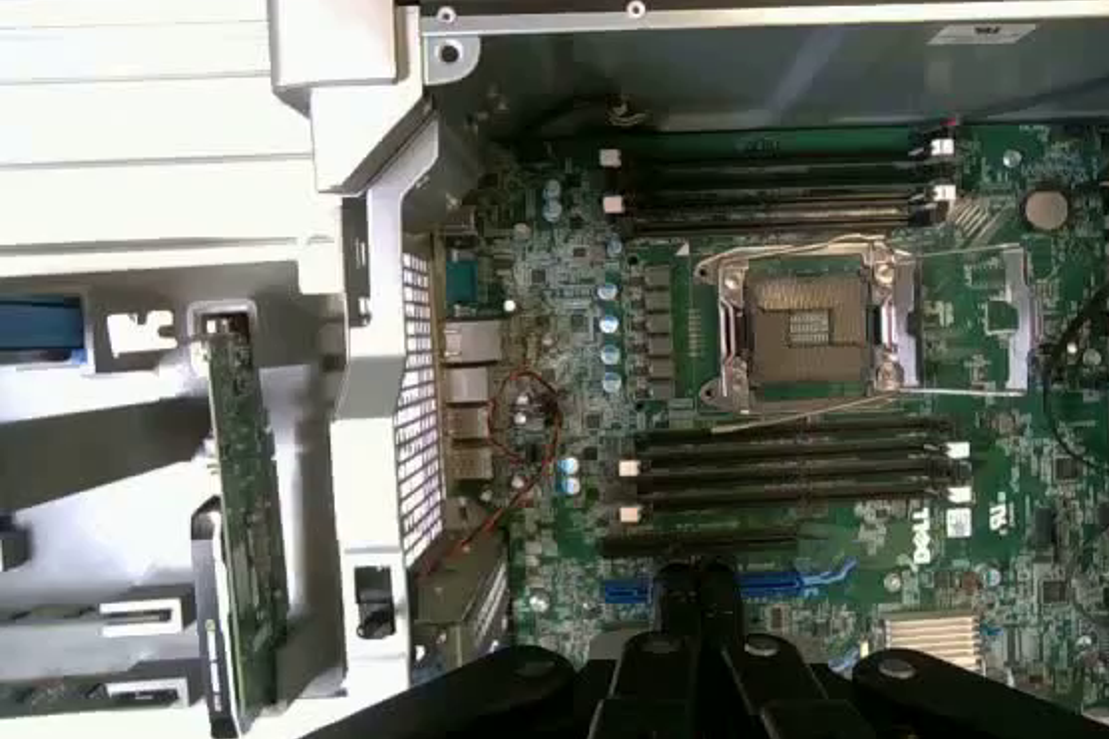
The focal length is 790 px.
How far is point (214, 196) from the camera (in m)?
0.369
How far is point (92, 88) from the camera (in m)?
0.366
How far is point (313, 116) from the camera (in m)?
0.212
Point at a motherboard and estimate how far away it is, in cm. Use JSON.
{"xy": [777, 337], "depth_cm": 36.2}
